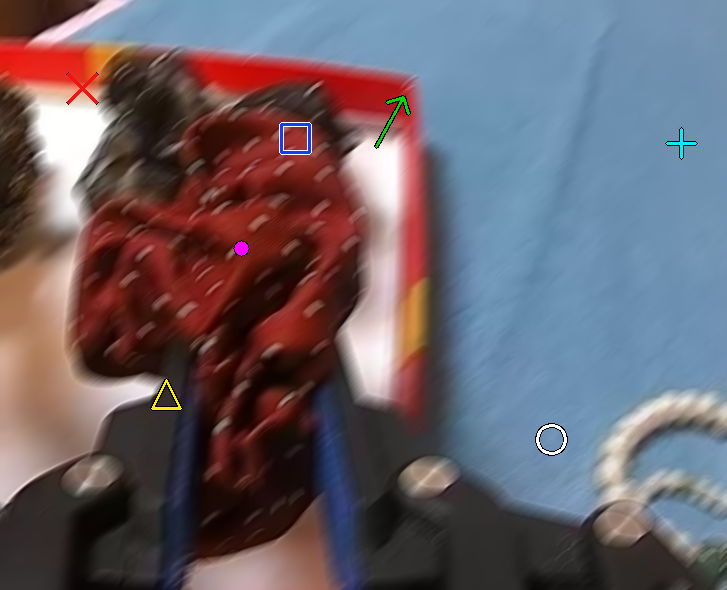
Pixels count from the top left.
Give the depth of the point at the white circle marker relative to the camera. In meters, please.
The depth is 0.191 m.

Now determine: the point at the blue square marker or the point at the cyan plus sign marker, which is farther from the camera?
The more distant is the point at the cyan plus sign marker.

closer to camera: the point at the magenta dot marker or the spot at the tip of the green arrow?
The point at the magenta dot marker is the nearer one.

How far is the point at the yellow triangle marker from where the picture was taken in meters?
Looks like 0.094 m.

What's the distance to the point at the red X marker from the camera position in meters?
Close to 0.271 m.

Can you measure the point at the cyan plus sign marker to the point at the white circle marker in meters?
I get 0.192 m.

